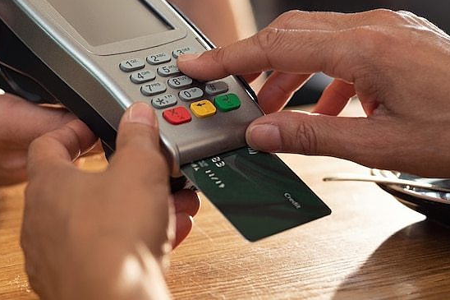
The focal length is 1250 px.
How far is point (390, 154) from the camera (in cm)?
58.3
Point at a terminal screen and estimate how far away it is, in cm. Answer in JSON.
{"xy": [95, 2], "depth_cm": 66.0}
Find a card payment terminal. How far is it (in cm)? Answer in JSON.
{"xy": [107, 48], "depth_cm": 62.1}
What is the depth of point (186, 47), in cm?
64.1
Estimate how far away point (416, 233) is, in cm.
62.5
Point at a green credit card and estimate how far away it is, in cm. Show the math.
Position in the image: (254, 192)
Edges: (182, 166), (325, 215)
Size in the image = √((325 - 182)² + (215 - 166)²) = 151 px
Physical size ≈ 6.8 cm
Distance from the camera = focal length · physical size / size in the image = 1250 · 6.8 / 151 = 56.3 cm
